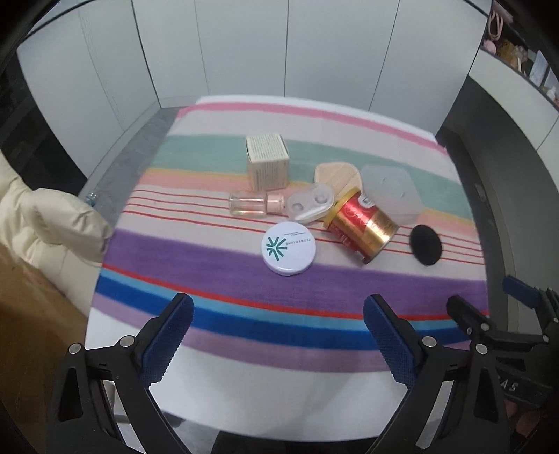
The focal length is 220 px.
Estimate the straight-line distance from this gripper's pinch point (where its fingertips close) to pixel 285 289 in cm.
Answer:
8.5

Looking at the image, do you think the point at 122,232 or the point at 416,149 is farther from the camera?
the point at 416,149

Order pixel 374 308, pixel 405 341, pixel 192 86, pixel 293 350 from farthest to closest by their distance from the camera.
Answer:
pixel 192 86, pixel 293 350, pixel 374 308, pixel 405 341

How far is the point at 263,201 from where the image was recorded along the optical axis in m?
0.238

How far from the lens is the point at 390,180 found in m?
0.251

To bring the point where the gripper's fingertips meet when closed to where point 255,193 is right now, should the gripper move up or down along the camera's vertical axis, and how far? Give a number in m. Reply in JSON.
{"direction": "up", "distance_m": 0.082}

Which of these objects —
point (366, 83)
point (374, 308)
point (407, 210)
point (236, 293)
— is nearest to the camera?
point (374, 308)

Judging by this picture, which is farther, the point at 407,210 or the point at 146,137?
the point at 146,137

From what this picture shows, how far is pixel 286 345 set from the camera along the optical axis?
7.40 inches

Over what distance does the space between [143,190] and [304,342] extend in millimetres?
289

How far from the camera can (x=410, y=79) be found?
68.7cm

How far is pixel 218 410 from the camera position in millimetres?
155

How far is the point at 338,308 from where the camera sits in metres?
0.205

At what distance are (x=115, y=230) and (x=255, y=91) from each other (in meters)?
1.127

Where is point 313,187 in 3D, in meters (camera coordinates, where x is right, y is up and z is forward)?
(0.041, 0.057, 0.241)

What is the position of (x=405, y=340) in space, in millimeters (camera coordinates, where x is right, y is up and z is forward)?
(51, -42, 68)

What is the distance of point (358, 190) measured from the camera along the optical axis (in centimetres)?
20.6

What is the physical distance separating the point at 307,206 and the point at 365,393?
8.51 inches

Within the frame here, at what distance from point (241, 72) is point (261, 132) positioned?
945mm

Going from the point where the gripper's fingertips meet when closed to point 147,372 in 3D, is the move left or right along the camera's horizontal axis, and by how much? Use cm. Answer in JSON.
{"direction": "left", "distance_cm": 4.9}

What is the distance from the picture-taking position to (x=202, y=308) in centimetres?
20.1

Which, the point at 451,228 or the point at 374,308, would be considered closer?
the point at 374,308

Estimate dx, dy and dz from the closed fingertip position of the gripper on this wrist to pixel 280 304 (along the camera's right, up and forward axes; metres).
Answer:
(0.002, -0.033, 0.075)

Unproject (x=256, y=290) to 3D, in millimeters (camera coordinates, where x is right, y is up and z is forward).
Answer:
(-21, -54, 212)

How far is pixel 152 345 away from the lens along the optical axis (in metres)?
0.065

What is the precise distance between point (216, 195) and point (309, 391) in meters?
0.248

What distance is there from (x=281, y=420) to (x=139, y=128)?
5.119ft
